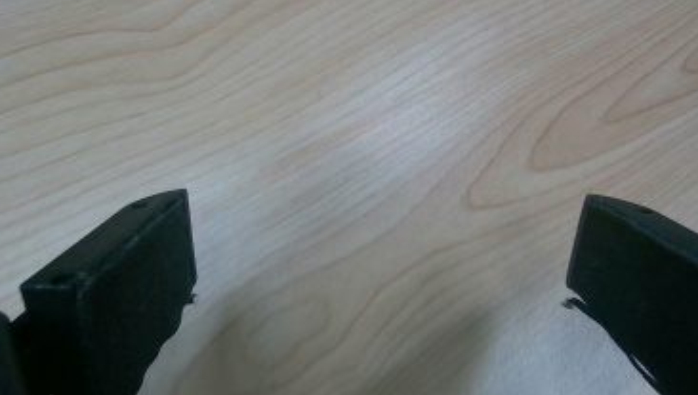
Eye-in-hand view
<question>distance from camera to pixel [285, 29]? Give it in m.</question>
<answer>0.16 m</answer>
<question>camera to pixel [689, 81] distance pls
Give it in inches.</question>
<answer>6 in</answer>
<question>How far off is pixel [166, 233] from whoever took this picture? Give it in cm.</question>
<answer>8 cm</answer>
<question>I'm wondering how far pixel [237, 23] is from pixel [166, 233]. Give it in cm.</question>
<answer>11 cm</answer>
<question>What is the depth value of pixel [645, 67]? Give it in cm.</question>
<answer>16 cm</answer>
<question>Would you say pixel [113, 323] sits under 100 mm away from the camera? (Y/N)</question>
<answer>Y</answer>
